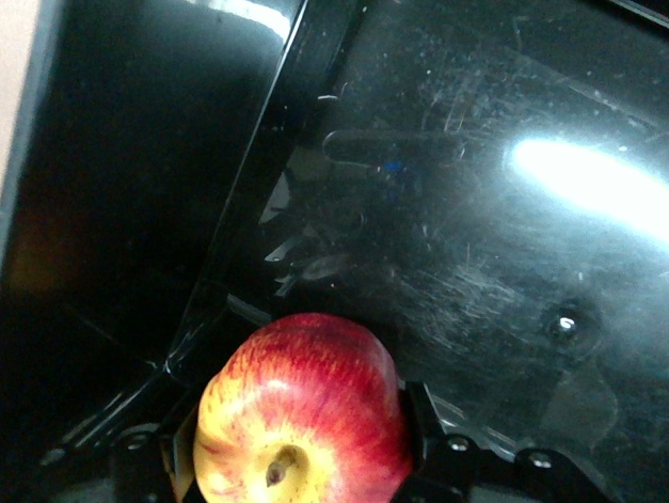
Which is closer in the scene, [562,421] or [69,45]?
[69,45]

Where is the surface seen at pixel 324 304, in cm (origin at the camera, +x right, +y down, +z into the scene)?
(-0.4, 2.3, 17.9)

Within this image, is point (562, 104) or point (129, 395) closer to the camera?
point (562, 104)

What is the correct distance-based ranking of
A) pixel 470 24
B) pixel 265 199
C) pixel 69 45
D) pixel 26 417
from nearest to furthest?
pixel 69 45 → pixel 26 417 → pixel 470 24 → pixel 265 199

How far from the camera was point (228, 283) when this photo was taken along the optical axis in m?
0.183

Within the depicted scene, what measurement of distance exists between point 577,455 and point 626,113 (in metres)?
0.142

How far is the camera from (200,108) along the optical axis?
123mm

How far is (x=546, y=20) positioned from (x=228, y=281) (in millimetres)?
158

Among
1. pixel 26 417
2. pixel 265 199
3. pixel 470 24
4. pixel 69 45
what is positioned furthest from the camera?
pixel 265 199

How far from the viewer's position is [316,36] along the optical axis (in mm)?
155

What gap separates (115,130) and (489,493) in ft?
0.411

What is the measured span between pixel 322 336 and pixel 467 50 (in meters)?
0.114

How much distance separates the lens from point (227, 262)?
0.181 metres

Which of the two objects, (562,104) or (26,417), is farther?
(562,104)

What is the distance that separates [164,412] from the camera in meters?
0.184

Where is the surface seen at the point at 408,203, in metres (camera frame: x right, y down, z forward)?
(0.029, -0.019, 0.165)

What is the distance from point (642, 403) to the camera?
170mm

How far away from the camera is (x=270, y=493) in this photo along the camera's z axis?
120 mm

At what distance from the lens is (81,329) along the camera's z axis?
12.2cm

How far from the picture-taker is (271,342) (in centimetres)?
12.8

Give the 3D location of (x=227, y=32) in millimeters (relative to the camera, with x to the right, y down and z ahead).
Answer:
(-30, -62, 118)

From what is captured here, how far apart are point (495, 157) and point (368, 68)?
0.191 feet

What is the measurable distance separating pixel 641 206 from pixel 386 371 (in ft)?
0.371
